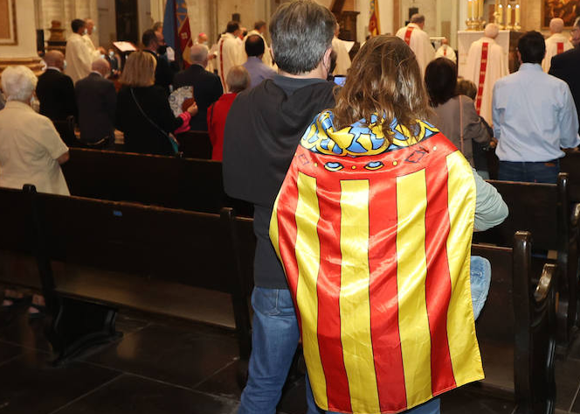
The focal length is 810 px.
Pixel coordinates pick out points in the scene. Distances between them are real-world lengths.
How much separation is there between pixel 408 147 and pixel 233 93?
432 cm

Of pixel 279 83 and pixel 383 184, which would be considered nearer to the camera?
pixel 383 184

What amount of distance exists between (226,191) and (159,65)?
243 inches

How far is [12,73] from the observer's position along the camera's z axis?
4.80 m

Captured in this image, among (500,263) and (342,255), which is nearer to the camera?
(342,255)

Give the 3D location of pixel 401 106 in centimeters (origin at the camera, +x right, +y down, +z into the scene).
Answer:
(28, -25, 200)

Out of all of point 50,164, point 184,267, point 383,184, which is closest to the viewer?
point 383,184

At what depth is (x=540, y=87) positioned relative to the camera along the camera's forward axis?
4.88 metres

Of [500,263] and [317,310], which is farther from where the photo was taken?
[500,263]

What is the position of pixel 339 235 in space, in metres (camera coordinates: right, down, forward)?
(0.12, 0.07, 2.03)

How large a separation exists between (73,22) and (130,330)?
6933 millimetres

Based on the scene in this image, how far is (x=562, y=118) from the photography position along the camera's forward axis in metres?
4.93

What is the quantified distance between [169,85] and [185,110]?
4.74 ft

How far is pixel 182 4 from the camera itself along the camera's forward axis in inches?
419

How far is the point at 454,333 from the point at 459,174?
0.41 meters

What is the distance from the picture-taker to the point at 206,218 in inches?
143

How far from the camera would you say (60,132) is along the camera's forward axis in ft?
22.4

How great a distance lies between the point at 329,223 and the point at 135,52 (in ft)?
13.5

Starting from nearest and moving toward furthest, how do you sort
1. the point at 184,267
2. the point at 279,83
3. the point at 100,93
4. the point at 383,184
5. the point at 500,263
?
1. the point at 383,184
2. the point at 279,83
3. the point at 500,263
4. the point at 184,267
5. the point at 100,93

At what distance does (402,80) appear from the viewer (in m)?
2.01

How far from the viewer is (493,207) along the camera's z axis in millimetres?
2121

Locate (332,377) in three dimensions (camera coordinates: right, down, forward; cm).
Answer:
(11, 44, 210)

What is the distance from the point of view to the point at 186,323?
151 inches
